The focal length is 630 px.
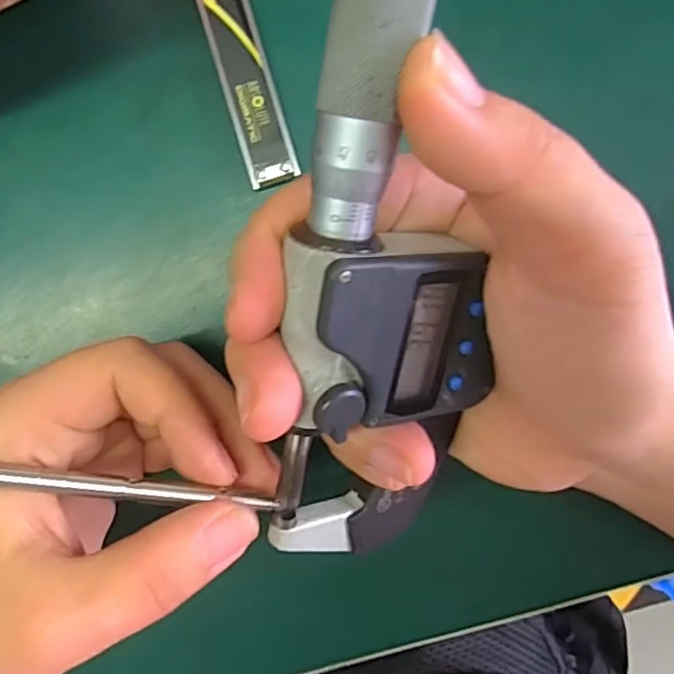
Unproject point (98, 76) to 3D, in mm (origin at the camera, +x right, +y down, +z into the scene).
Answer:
(-84, -92, 210)

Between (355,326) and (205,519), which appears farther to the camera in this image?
(205,519)

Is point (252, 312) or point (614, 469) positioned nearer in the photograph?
point (252, 312)

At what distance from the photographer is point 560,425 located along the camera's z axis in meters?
0.150

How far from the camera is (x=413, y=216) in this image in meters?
0.150

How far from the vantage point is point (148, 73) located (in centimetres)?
21.0

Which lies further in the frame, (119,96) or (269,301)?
(119,96)

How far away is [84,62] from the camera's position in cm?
20.8

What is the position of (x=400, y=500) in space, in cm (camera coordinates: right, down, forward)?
(1.7, 4.5, 18.2)

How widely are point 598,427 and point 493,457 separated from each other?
3.3cm

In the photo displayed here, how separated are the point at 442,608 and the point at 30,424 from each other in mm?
161

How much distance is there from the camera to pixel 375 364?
13.8 cm

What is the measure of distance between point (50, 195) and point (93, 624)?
0.152 meters

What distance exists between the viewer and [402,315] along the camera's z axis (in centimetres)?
13.6

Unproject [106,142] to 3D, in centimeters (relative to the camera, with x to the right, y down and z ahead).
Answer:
(-8.3, -7.0, 21.5)

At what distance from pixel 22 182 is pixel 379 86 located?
0.163 meters

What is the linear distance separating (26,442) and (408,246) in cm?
10.7

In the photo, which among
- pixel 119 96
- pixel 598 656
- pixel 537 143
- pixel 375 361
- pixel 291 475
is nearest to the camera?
pixel 537 143

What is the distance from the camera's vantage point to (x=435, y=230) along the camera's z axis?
0.152 meters

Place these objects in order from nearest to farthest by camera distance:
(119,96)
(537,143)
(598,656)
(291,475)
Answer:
(537,143) → (291,475) → (119,96) → (598,656)

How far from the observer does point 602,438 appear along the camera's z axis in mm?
150

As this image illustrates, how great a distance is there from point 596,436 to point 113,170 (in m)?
0.174

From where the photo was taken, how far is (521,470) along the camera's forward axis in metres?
0.171
